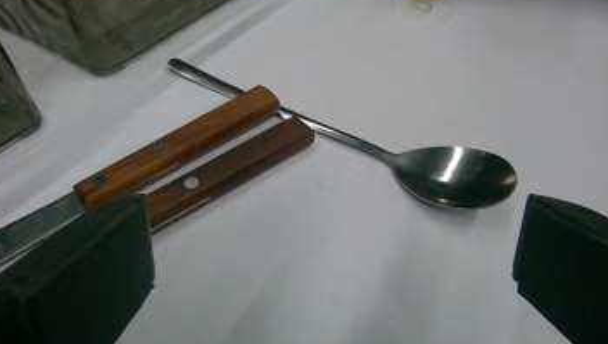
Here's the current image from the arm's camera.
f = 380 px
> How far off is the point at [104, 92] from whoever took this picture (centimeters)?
19.6 cm
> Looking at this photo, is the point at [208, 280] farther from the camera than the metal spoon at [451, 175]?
No
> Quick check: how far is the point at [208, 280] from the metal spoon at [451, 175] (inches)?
4.3 in
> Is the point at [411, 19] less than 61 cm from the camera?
Yes
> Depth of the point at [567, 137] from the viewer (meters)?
0.204 m
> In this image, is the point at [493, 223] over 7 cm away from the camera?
Yes
